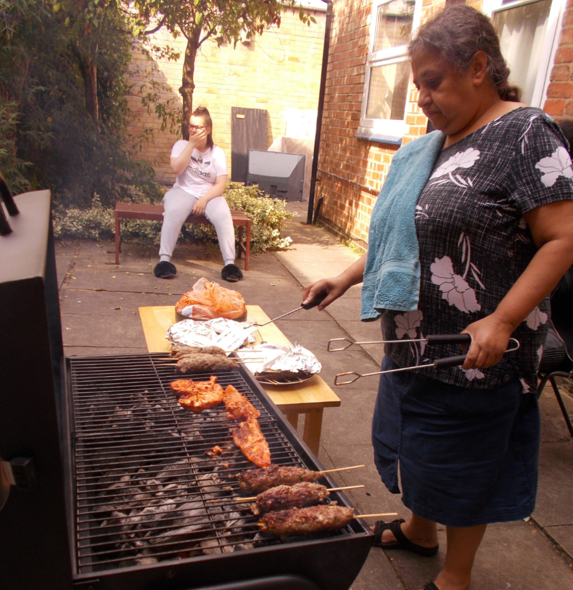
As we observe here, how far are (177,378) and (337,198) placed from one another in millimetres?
7164

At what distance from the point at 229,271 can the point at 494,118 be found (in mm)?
4730

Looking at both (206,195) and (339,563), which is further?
(206,195)

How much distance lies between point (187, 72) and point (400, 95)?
3.22 meters

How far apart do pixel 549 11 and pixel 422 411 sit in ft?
12.5

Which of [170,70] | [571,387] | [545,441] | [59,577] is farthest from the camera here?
[170,70]

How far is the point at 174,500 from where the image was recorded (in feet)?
5.03

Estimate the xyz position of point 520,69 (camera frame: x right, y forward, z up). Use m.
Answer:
(2.03, 4.48, 1.95)

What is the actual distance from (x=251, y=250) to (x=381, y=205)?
5.96m

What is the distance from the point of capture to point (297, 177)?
1307 cm

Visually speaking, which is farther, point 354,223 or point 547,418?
point 354,223

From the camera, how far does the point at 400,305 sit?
1.73 meters

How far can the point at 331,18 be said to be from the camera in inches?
364

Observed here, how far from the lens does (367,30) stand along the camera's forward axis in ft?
25.8

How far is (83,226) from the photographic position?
295 inches

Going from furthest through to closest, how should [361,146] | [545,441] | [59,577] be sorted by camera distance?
[361,146]
[545,441]
[59,577]

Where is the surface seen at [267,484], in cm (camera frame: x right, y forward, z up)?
(-6, 159, -58)

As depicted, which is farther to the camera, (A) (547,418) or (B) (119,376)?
(A) (547,418)

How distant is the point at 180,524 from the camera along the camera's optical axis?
1.42m

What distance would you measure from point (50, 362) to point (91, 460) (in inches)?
28.2

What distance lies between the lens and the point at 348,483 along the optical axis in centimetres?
291

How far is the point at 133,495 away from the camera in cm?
157

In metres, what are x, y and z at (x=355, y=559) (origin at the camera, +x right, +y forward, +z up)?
(0.19, 1.41, -0.72)
